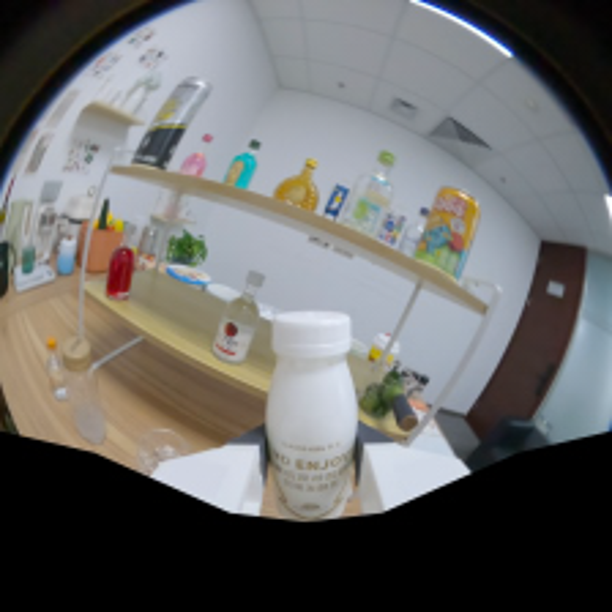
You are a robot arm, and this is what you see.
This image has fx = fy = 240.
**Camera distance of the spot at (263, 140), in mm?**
About 1778 mm

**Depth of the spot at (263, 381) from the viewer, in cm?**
About 24.0 cm

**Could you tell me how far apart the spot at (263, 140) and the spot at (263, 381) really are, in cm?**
About 225.9 cm

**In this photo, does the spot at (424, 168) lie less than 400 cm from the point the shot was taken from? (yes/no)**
Yes

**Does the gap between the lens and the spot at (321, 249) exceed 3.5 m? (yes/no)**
No

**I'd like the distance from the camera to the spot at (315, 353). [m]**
About 0.088 m

